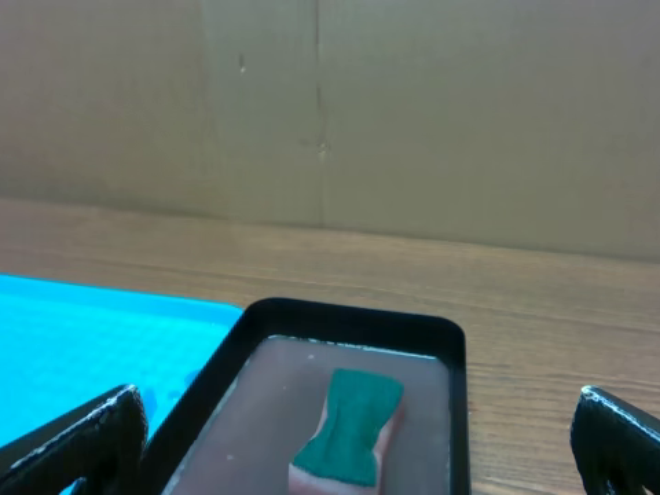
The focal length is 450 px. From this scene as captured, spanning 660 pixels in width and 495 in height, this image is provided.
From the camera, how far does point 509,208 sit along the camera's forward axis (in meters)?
0.575

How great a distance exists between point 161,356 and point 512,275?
0.394m

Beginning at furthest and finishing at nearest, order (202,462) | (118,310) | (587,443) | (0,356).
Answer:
(118,310) > (0,356) > (202,462) > (587,443)

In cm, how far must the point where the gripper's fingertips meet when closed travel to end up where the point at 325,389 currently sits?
27.3

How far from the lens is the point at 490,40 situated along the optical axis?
48.9 cm

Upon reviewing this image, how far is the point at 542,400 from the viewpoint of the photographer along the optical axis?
0.342 meters

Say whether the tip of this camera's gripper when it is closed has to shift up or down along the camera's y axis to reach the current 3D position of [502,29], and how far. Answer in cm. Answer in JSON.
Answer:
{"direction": "up", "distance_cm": 27.7}

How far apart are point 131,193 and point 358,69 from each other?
16.52 inches

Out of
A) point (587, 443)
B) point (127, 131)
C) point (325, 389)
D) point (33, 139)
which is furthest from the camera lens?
point (33, 139)

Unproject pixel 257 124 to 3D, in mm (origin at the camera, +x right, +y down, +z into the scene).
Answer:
(-96, -166, 608)

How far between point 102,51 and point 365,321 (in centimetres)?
53.4

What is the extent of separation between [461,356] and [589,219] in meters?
0.334

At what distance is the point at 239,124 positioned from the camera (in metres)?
0.615

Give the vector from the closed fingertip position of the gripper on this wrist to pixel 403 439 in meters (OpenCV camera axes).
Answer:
(0.047, 0.100, 0.216)

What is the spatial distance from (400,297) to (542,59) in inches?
12.25

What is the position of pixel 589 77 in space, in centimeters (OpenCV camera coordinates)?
(29.2, -19.1, 48.1)

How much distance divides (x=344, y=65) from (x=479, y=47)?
159 mm

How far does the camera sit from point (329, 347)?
40.4 centimetres

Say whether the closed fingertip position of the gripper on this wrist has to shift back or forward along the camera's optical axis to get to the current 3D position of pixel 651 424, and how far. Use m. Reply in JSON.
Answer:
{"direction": "back", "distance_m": 0.024}

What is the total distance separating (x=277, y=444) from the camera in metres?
0.309

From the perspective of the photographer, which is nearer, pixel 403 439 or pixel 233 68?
pixel 403 439

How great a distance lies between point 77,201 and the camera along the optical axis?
0.780m

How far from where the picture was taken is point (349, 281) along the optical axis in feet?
1.702

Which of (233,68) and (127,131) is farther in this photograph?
(127,131)

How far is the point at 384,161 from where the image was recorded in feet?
1.928

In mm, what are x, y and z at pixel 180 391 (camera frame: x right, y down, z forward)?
(-116, 113, 357)

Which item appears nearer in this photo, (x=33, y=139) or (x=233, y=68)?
(x=233, y=68)
